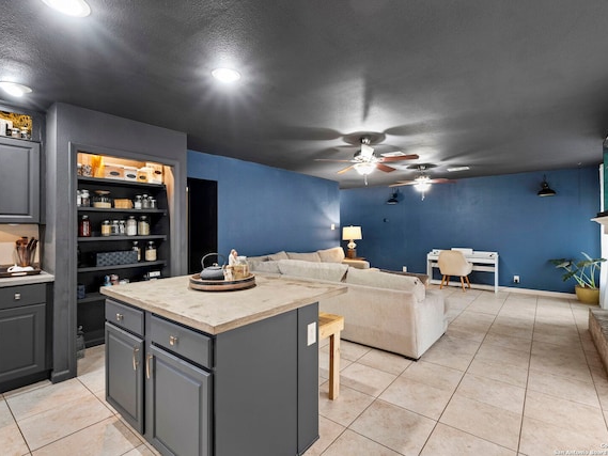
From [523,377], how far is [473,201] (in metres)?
4.91

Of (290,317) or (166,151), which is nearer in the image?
(290,317)

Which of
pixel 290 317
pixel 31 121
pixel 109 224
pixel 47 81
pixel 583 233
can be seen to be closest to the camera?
pixel 290 317

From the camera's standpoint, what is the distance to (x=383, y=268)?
8.43m

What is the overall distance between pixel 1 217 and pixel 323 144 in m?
3.42

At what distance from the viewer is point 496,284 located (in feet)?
20.7

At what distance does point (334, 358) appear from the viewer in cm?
248

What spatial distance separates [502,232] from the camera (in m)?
6.64

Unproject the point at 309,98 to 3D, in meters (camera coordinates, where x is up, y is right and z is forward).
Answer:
(1.13, 0.05, 2.72)

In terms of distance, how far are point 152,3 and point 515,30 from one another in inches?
77.9

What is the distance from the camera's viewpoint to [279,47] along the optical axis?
1935 mm

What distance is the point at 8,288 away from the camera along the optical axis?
253 centimetres

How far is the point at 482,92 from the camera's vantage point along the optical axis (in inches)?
102

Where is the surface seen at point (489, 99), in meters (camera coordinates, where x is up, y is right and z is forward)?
(1.13, 1.64, 2.75)

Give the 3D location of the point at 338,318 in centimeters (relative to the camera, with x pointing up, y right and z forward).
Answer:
(-73, 27, 250)

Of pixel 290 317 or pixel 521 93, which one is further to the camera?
pixel 521 93

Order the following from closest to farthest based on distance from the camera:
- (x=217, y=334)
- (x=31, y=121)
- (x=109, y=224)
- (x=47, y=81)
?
(x=217, y=334)
(x=47, y=81)
(x=31, y=121)
(x=109, y=224)

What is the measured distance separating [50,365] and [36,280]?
786 mm

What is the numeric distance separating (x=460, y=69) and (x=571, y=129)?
234 centimetres

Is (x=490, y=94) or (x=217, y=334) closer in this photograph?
(x=217, y=334)

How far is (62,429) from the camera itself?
6.91 feet

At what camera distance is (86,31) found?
1774 mm

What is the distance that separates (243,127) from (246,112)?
1.54 feet
